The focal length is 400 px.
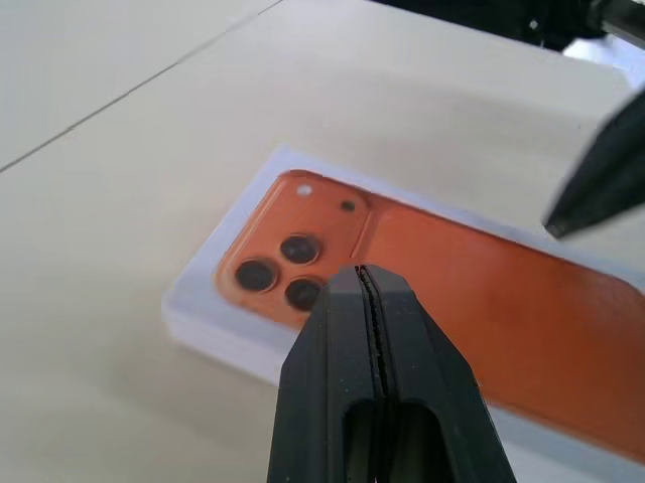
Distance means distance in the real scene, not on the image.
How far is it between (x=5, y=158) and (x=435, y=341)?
24.0 cm

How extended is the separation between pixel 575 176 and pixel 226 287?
0.409 ft

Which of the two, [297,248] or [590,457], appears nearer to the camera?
[590,457]

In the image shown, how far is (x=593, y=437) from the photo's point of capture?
105 millimetres

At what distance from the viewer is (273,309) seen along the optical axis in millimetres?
125

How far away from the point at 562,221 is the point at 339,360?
0.110 meters

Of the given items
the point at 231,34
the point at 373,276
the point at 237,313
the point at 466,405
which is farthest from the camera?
the point at 231,34

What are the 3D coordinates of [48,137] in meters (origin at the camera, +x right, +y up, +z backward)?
(-0.156, 0.060, -0.223)

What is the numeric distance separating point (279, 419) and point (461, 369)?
30 mm

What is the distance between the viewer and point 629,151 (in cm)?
12.6

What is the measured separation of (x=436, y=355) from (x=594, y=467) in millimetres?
74

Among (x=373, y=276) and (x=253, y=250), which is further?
(x=253, y=250)

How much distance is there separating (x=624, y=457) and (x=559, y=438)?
0.016m

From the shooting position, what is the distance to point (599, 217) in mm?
131

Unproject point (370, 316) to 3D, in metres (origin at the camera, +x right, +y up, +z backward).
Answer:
(0.009, -0.013, -0.072)

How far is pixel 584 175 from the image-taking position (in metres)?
0.134

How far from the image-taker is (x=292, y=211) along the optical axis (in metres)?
0.157

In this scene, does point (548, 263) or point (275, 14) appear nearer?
point (548, 263)

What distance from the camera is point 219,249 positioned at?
13.5 cm

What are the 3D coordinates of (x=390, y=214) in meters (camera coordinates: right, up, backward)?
(0.026, 0.011, -0.154)

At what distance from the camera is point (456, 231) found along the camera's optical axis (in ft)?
0.508

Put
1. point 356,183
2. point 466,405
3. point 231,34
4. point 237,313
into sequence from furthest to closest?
point 231,34 > point 356,183 > point 237,313 > point 466,405

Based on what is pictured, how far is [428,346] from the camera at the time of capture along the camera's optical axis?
2.59 inches
